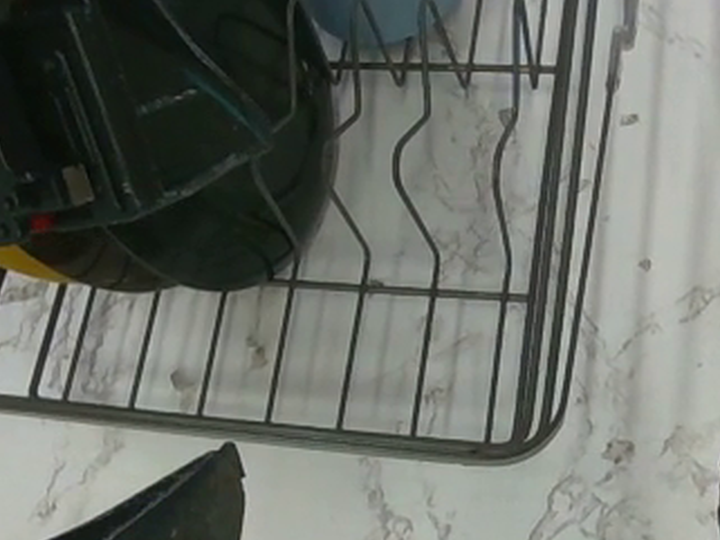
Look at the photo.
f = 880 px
Please say if the dish rack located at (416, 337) is on the left or right of the tool.
Answer: left
After going 200 mm forward, am I still short of the dish rack?
Answer: no
